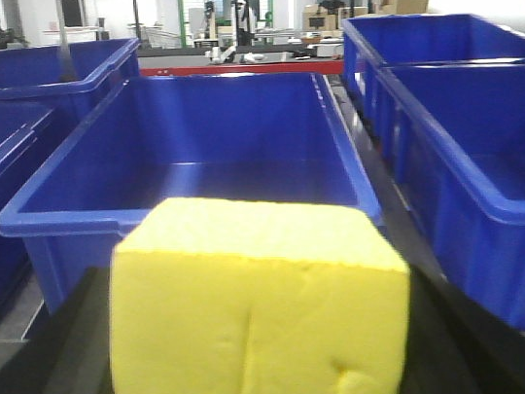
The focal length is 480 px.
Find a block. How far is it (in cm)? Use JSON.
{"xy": [256, 281], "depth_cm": 7.5}
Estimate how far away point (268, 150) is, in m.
0.884
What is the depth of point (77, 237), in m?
0.441
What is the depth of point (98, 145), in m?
0.662
